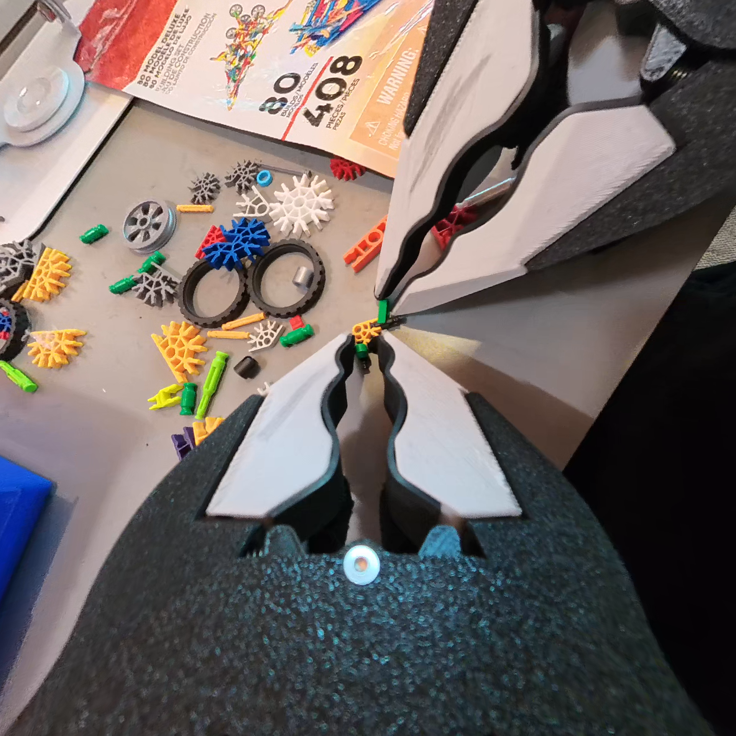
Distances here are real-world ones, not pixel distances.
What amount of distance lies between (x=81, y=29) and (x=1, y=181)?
0.152 meters

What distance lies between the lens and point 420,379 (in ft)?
0.334

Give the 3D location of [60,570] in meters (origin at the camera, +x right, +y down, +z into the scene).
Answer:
(-0.163, 0.107, 0.163)

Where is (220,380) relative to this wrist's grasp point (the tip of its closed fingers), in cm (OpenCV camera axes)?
(-8.0, 2.2, 1.6)

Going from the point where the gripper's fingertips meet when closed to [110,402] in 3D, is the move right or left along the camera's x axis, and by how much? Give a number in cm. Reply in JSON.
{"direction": "left", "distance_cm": 15.0}

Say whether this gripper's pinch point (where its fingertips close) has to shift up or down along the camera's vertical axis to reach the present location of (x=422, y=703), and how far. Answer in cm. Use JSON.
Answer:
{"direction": "down", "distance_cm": 5.7}

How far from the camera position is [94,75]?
0.243 m

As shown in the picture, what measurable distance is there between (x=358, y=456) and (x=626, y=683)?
0.363 feet

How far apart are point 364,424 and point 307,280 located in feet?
0.263

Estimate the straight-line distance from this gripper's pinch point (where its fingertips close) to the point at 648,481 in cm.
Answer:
12.6

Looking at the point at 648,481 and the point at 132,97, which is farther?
the point at 132,97

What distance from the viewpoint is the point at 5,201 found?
24.0 centimetres

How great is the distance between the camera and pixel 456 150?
99mm

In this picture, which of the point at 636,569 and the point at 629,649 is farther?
the point at 636,569

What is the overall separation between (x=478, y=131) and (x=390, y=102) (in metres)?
0.103

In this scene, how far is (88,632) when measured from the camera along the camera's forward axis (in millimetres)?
47

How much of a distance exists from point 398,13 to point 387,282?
0.167 meters

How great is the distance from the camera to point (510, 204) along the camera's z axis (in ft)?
0.314

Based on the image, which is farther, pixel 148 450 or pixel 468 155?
pixel 148 450

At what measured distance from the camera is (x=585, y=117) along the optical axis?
3.08 inches

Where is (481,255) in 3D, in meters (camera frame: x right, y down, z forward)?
(0.039, -0.039, 0.107)

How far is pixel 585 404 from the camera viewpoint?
0.128 meters

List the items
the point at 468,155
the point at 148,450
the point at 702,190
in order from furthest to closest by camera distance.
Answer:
the point at 148,450 → the point at 468,155 → the point at 702,190

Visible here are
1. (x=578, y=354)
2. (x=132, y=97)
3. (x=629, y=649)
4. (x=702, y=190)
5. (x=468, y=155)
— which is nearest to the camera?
(x=629, y=649)

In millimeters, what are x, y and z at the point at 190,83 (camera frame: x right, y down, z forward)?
(-125, -200, 218)

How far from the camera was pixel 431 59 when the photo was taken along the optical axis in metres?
0.093
